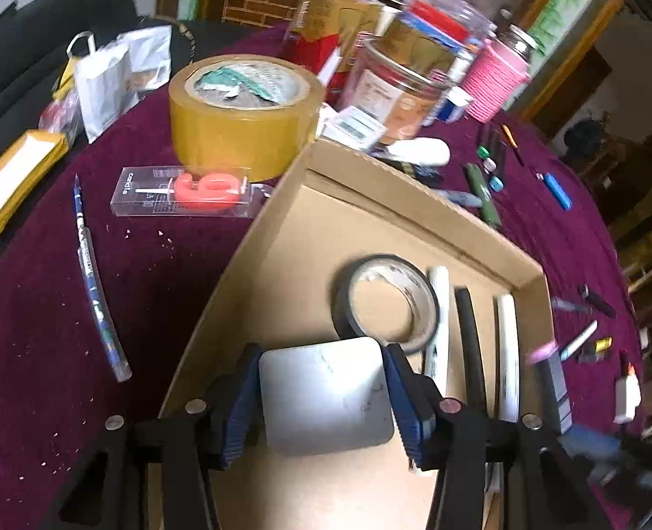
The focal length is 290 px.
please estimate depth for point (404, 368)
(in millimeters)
98
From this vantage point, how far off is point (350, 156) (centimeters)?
16.4
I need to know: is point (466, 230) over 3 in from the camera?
yep
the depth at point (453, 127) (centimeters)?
32.4
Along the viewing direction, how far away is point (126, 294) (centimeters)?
12.3
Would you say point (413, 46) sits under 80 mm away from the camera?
nope
